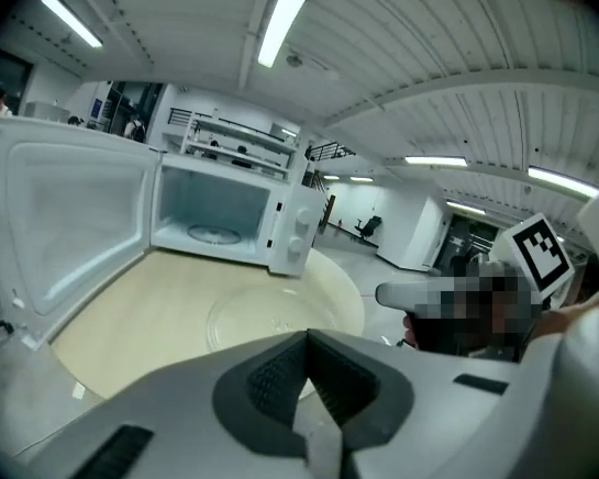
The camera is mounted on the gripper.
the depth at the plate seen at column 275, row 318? About 29.9 centimeters
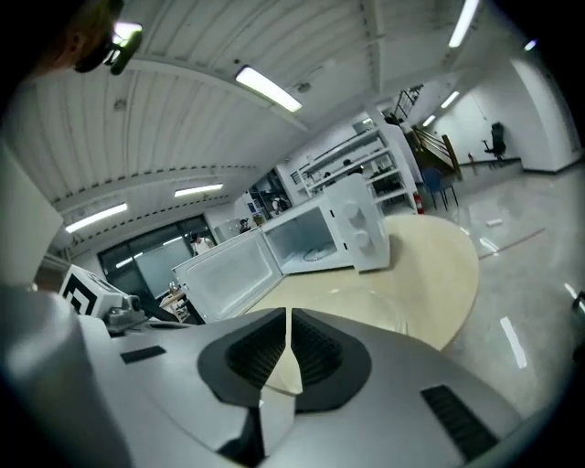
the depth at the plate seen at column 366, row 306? About 25.2 centimeters
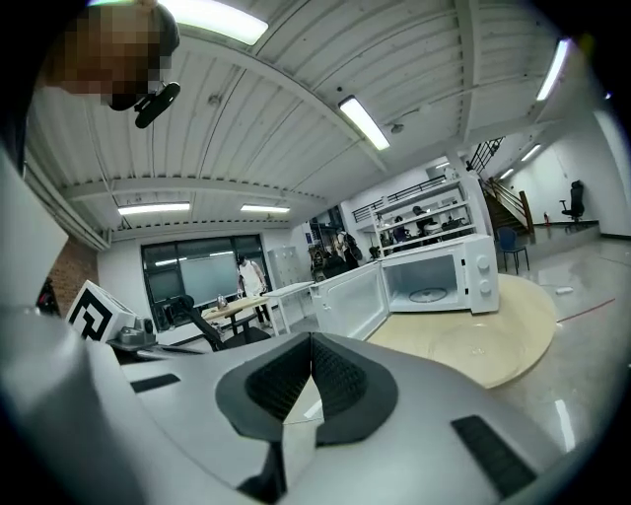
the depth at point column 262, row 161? About 211.3 centimeters
